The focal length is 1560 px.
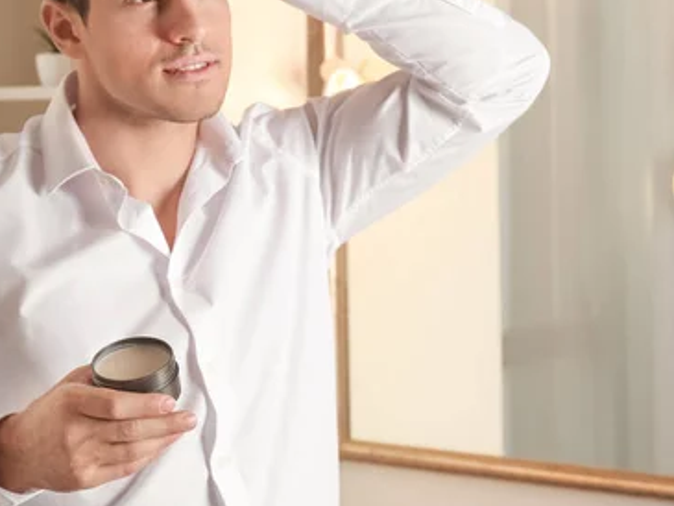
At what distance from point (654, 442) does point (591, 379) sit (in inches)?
5.5

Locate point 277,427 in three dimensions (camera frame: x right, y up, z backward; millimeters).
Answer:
(-63, -187, -1683)

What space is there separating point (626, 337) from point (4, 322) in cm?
106

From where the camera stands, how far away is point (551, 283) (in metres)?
2.40

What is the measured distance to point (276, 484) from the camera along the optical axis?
5.47 feet

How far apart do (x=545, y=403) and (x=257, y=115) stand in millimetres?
823

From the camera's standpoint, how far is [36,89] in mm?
2546

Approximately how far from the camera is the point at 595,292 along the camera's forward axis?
2.35 meters

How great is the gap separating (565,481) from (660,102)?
1.92ft

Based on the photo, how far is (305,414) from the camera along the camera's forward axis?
1711 millimetres

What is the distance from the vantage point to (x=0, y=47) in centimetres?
283

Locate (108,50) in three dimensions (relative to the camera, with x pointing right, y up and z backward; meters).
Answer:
(-0.24, 0.21, -1.63)

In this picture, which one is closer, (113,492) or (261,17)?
(113,492)

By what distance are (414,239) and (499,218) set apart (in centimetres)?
17

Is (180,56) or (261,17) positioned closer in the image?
(180,56)

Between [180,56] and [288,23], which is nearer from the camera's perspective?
[180,56]

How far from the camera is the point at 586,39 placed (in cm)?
235

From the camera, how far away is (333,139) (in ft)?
5.90

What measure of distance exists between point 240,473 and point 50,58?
1.20 metres

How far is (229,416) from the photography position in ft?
5.39

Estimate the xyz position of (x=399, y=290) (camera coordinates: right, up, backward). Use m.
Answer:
(0.10, -0.06, -2.60)
